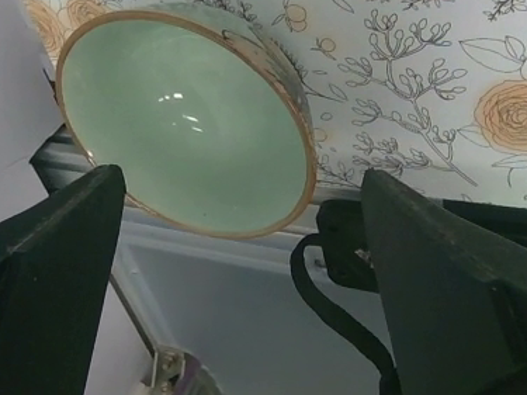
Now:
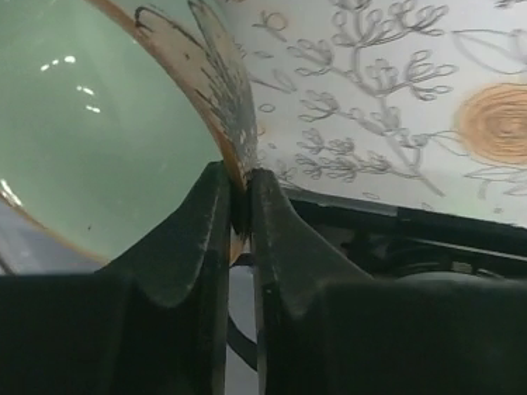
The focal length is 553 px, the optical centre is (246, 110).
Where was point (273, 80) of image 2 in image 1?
[329, 93]
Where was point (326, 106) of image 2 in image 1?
[372, 111]
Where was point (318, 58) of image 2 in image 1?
[361, 71]
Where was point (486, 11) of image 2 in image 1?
[480, 24]
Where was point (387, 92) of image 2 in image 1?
[417, 95]
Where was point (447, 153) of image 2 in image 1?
[473, 146]
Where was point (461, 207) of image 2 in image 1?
[494, 196]
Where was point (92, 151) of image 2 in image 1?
[193, 149]
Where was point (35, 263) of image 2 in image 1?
[142, 279]
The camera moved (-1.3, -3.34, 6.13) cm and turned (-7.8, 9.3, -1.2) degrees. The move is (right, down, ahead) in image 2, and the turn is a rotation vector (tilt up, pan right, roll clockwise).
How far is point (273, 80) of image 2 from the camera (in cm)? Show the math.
In image 1: (329, 93)
Lens distortion: small
Without the rotation = (329, 93) rotated by (7.8, -9.3, 1.2) degrees = (240, 18)
Parallax in y = 18 - 80 = -62 px
Pixels from centre = 18 - 110 = -92 px
Depth = (focal length * move down - pixels from centre * move ahead) / parallax = (553 * (-3.34) - (-92) * 6.13) / (-62) = (-1847.02 - (-563.96)) / (-62) = -1283.06 / (-62) = 20.7 cm
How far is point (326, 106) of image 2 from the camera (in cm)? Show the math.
In image 1: (372, 111)
Lens distortion: small
Without the rotation = (372, 111) rotated by (7.8, -9.3, 1.2) degrees = (281, 38)
Parallax in y = 38 - 106 = -68 px
Pixels from centre = 38 - 110 = -72 px
Depth = (focal length * move down - pixels from centre * move ahead) / parallax = (553 * (-3.34) - (-72) * 6.13) / (-68) = (-1847.02 - (-441.36)) / (-68) = -1405.66 / (-68) = 20.7 cm
